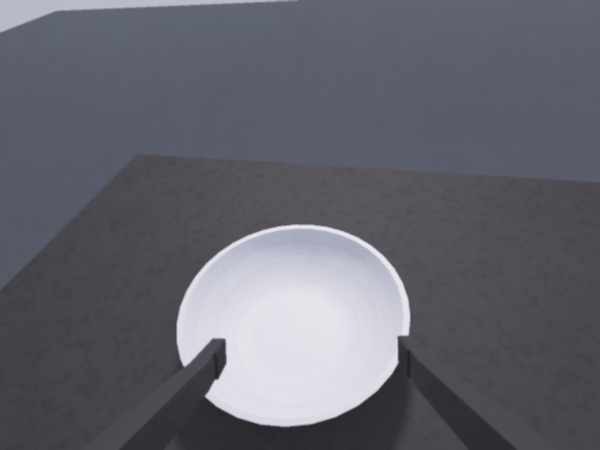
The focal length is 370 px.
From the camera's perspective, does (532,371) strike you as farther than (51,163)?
No

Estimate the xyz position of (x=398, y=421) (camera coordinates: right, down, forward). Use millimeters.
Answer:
(50, 100, 187)

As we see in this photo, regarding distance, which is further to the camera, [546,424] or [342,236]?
[342,236]

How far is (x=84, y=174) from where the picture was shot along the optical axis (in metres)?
1.817

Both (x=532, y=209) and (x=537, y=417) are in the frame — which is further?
(x=532, y=209)

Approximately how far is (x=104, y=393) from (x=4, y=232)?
1.743m

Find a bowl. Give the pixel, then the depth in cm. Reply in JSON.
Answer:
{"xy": [296, 323], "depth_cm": 22.9}

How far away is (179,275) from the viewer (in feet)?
0.894

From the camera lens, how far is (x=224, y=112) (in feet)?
7.221

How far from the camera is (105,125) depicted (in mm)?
2210

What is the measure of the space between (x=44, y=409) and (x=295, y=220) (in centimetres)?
20.2

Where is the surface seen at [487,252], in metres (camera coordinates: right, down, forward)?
(0.133, 0.020, 0.263)

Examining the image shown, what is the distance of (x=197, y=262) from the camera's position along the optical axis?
281mm

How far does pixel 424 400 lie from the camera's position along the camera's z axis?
0.193m

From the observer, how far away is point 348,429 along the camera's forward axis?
0.186 metres

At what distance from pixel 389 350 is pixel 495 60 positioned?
2.795 metres

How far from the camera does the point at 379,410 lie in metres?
0.192

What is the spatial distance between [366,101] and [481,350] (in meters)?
2.102
